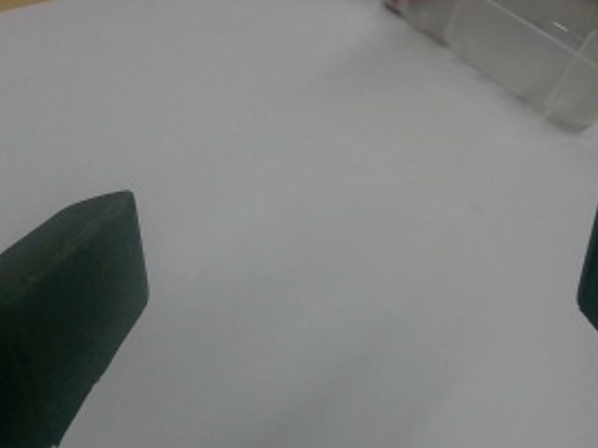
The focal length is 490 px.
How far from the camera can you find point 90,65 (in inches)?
12.91

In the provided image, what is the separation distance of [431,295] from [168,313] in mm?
129

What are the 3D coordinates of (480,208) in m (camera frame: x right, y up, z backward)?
(0.111, 0.010, -0.288)

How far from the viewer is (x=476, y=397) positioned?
21.2cm

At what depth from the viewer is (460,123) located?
0.34 metres

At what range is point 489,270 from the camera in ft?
0.85

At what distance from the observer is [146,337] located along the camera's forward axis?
214 mm

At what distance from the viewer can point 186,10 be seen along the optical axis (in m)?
0.39

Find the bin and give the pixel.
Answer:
[583,41]

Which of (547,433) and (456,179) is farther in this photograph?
(456,179)

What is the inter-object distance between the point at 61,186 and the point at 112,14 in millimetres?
174

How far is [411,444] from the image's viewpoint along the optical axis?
0.20 m

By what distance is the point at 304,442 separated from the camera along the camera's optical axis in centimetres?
19.3

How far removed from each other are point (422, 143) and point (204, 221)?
0.509 ft

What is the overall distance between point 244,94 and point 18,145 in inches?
5.35

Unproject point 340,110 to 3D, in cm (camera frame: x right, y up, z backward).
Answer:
(2.9, 7.8, -33.1)

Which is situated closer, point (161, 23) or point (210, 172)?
point (210, 172)

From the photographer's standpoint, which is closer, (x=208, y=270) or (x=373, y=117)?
(x=208, y=270)
